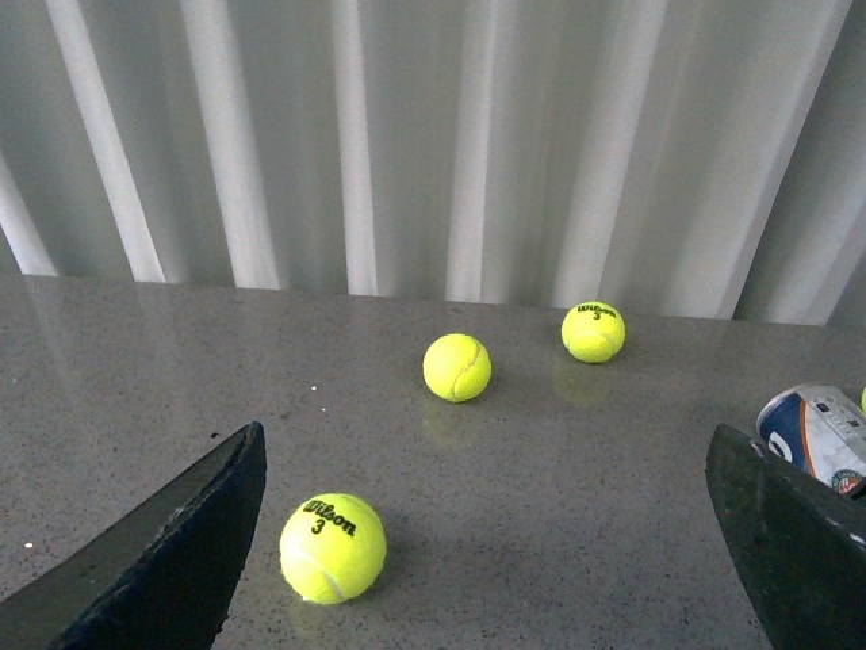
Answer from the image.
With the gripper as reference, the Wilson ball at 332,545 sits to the left.
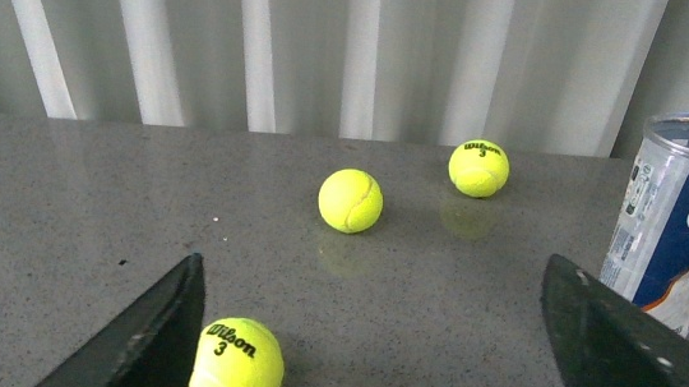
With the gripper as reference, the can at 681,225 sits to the right.
